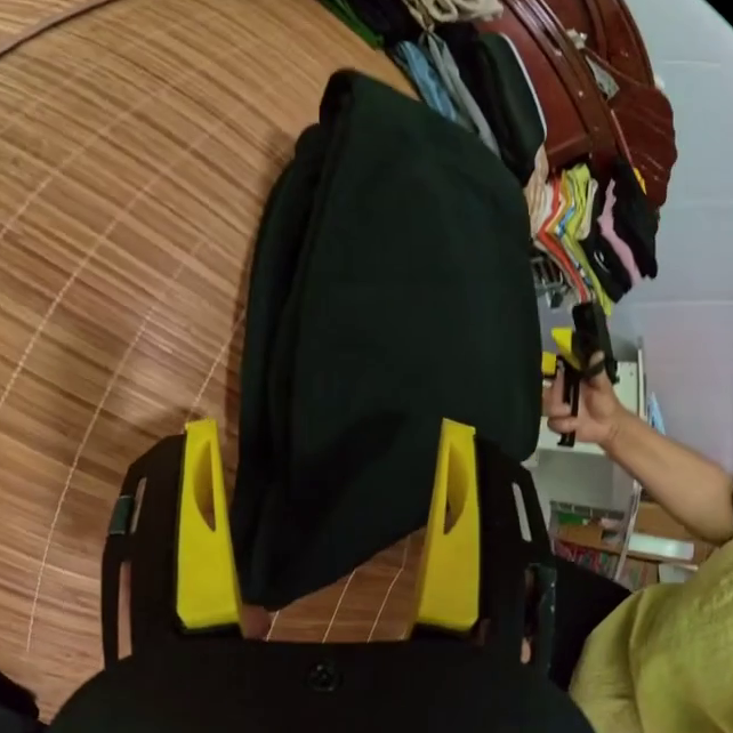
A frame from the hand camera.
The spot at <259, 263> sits 21 centimeters from the camera.
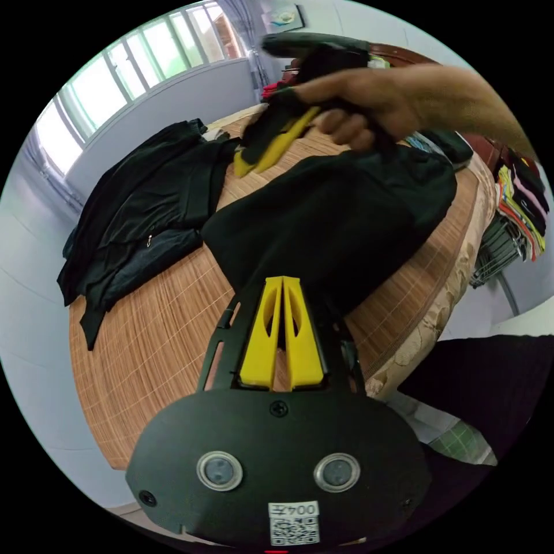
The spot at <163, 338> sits 27 centimeters from the camera.
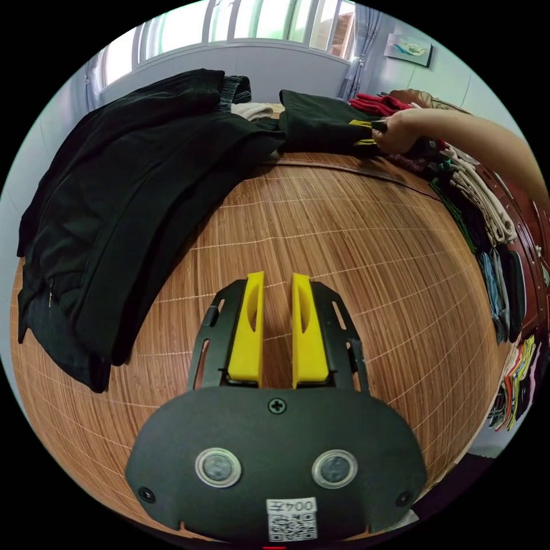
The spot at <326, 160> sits 29 centimeters from the camera.
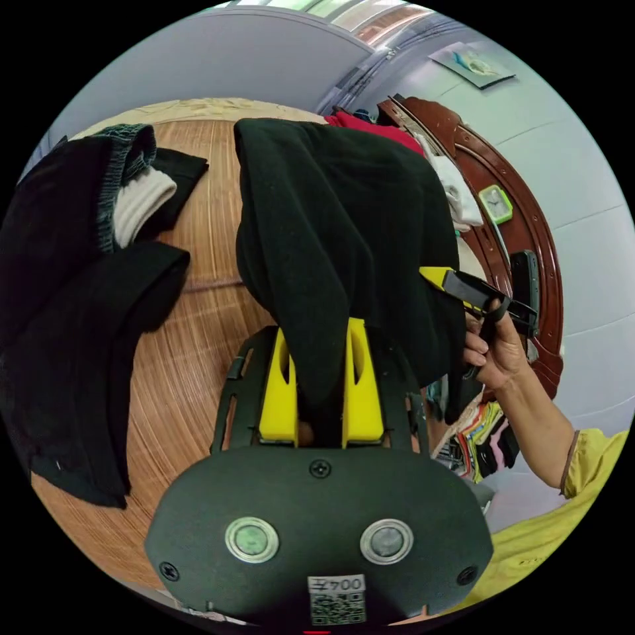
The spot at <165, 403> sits 21 centimeters from the camera.
